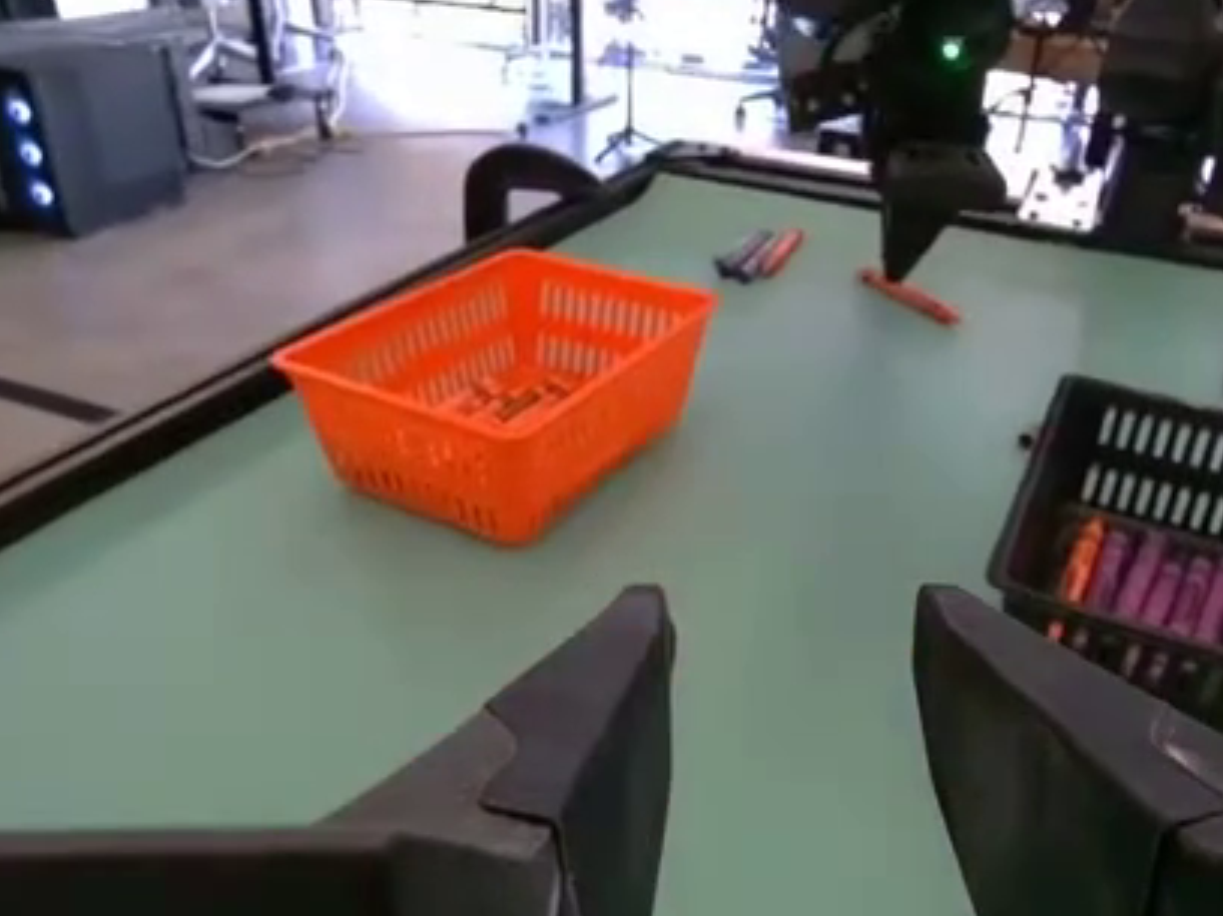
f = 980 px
[INFO] lens-to-purple crayon located at column 1146, row 566 distance: 36.5cm
[INFO] width across the orange bin located at column 485, row 391: 17.4cm
[INFO] the orange bin located at column 485, row 391 → the purple crayon located at column 1146, row 566 length: 29.7cm
